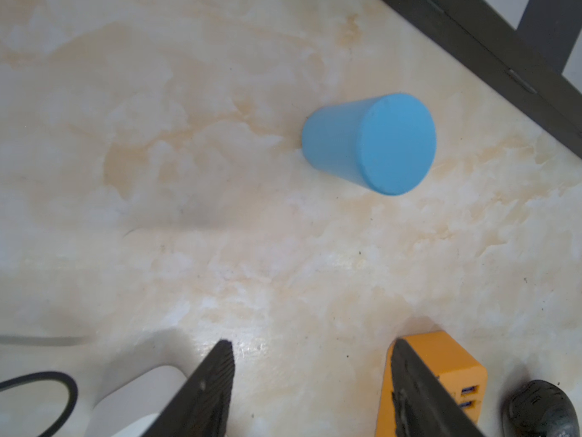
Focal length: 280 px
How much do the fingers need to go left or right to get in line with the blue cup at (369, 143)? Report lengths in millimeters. Right: 16 mm.
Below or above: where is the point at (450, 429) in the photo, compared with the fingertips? Below.
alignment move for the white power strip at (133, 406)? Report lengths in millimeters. Left: 75 mm; down: 37 mm.
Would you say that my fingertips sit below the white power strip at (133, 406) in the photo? No.
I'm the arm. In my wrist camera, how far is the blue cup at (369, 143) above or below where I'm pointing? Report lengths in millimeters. Up: 63 mm.
